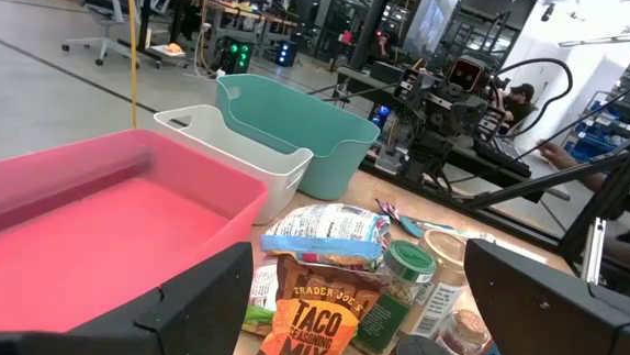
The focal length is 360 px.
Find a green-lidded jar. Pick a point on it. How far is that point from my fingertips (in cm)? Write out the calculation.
Where the fingertips would meet: pixel (356, 251), depth ≈ 11.0 cm
Green-lidded jar: pixel (406, 268), depth ≈ 28.9 cm
Ahead = object depth - fingertip depth = 28.9 - 11.0 = 17.9 cm
Right of the fingertips ≈ 5.8 cm
Down from the fingertips ≈ 4.5 cm
Distance = sqrt(ahead^2 + right^2 + down^2) = sqrt(17.9^2 + 5.8^2 + 4.5^2) = 19.3 cm
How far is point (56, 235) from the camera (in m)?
0.329
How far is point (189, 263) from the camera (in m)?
0.274
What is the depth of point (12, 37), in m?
3.210
